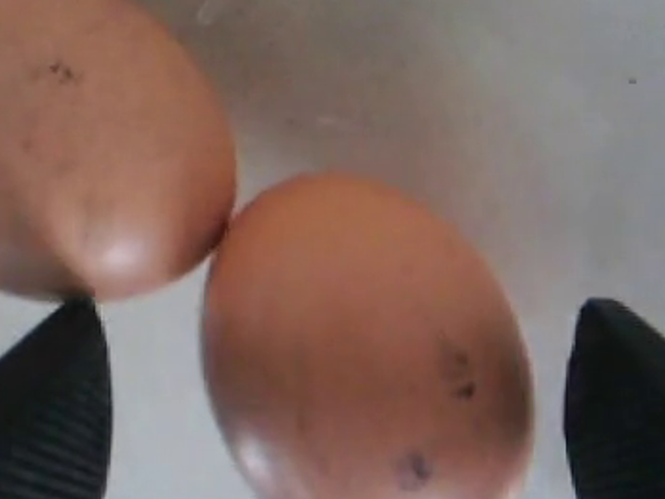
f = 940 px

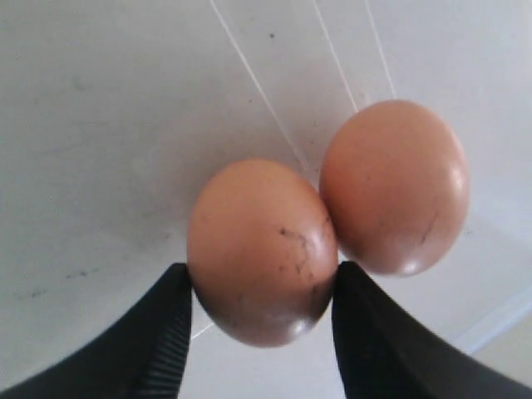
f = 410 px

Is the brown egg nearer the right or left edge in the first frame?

left

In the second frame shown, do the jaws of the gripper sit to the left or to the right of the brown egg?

left

